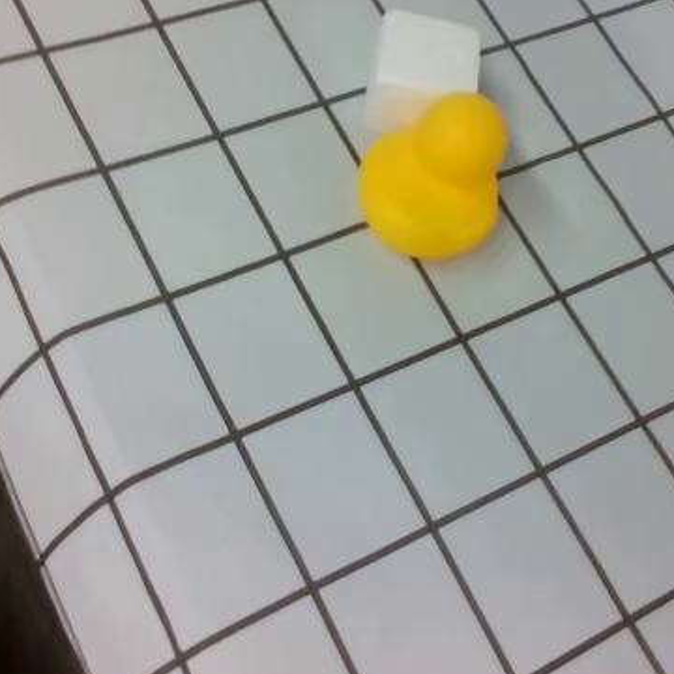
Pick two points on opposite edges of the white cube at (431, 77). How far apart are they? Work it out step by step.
Real span: about 3.4 cm
Endpoints: (372, 69), (478, 85)
Apparent span = sqrt((478 - 372)^2 + (85 - 69)^2) = 107 px
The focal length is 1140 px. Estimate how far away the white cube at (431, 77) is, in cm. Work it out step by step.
Depth = focal length * real span / apparent span = 1140 * 3.4 / 107 = 36.2 cm
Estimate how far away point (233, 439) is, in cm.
32.0
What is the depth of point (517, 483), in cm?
33.4
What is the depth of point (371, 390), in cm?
33.6
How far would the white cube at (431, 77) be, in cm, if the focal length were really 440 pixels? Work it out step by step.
Depth = focal length * real span / apparent span = 440 * 3.4 / 107 = 14.0 cm
